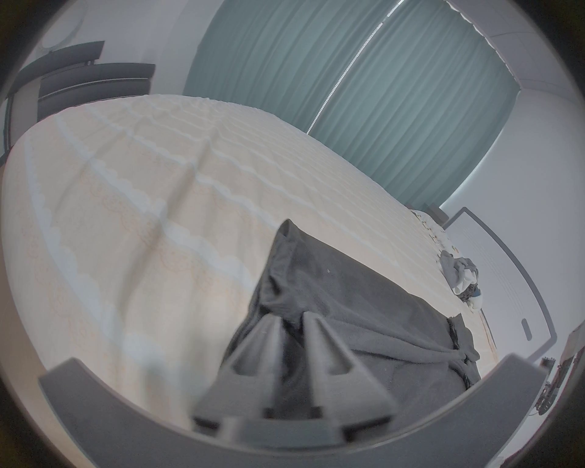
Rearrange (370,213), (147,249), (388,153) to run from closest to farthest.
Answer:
(147,249), (370,213), (388,153)

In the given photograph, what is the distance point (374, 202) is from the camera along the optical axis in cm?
53.6

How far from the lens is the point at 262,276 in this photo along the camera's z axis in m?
0.12

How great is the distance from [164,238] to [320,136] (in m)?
1.66

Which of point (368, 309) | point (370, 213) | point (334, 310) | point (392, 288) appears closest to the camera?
point (334, 310)

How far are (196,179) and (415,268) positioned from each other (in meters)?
0.46

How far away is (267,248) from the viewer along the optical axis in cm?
14.3

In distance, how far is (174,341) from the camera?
62mm

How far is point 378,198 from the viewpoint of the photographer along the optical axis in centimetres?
65.4

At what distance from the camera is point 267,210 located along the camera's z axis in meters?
0.18

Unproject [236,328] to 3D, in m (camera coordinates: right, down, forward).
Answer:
(-0.034, 0.058, 0.085)

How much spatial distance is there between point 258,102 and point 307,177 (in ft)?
5.27

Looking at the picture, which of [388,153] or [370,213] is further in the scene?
[388,153]

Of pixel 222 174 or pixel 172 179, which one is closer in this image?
pixel 172 179

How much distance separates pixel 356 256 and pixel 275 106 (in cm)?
171.3

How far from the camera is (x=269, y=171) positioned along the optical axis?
0.25 meters

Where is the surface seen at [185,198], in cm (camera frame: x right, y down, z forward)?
(-9.9, -3.3, 12.8)

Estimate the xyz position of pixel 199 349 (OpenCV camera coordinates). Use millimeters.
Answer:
(-50, 63, 67)

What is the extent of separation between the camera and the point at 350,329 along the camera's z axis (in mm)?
104

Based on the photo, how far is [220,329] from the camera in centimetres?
8.0

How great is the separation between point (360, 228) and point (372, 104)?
5.086 feet

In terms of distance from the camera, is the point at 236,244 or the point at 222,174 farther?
the point at 222,174

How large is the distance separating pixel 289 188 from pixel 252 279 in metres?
0.17
